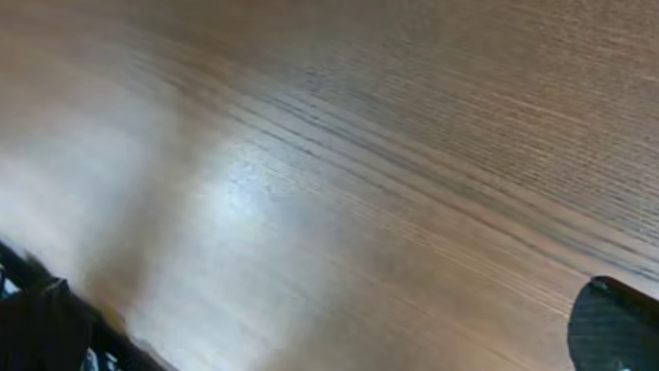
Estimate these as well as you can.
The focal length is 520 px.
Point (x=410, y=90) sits 262 millimeters from the camera.
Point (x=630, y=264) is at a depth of 231 millimeters.
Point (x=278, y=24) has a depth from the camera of 294 millimeters.
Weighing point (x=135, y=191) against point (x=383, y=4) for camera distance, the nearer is point (x=383, y=4).
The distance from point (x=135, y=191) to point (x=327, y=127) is 224 millimeters.
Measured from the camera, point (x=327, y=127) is 301 millimeters away.
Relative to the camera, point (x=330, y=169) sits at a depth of 311 millimeters.
